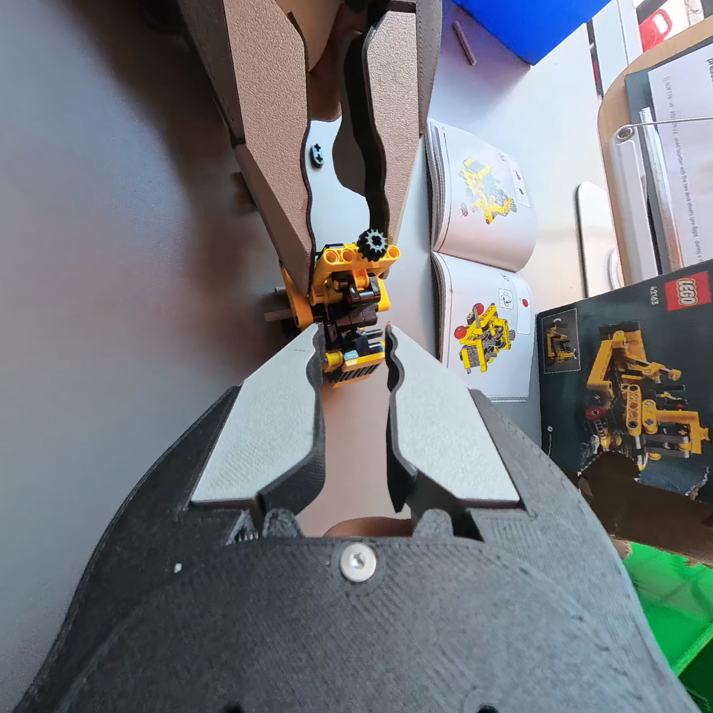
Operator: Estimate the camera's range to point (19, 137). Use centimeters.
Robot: The camera is 13.6 centimeters from point (19, 137).
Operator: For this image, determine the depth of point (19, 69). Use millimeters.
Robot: It's 139 millimeters away.
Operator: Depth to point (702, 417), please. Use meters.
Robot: 0.173 meters, roughly.
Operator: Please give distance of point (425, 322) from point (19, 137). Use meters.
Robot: About 0.237 meters, straight-line.
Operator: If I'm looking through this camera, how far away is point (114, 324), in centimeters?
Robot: About 14.3 centimeters from the camera.
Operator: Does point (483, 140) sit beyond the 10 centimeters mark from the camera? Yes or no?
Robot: Yes
